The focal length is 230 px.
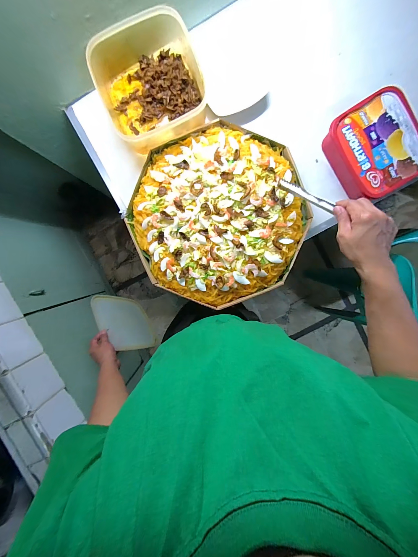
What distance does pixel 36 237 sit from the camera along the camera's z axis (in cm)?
91.4

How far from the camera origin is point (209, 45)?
55.1 centimetres

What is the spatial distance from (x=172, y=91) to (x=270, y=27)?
30.2 centimetres

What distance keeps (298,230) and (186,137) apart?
33.9 cm

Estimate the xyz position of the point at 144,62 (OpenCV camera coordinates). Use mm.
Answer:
(-148, -495, 516)

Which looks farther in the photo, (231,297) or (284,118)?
(284,118)

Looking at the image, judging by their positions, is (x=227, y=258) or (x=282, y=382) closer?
(x=282, y=382)

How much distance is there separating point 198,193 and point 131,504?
501 millimetres

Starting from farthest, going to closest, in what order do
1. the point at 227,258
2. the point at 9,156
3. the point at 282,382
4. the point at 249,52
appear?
1. the point at 9,156
2. the point at 249,52
3. the point at 227,258
4. the point at 282,382

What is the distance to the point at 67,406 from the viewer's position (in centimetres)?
63.2

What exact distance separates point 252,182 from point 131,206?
0.935 ft

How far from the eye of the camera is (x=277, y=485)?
0.16 meters

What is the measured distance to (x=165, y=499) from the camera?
0.16 metres

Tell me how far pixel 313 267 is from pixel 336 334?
1.327 feet

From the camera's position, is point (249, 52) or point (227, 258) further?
point (249, 52)

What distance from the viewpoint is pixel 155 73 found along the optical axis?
1.673 feet

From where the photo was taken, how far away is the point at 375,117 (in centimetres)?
47.9

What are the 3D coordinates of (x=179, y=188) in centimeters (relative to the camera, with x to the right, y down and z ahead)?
(-6.7, -20.4, 51.2)

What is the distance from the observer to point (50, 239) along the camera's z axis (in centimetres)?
99.2

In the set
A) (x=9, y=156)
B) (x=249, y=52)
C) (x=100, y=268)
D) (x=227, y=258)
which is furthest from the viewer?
(x=100, y=268)

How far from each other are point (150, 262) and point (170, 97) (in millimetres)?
382

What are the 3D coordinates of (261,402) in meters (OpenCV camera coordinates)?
(0.051, 0.121, 0.218)

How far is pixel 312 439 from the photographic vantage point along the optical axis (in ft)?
0.61
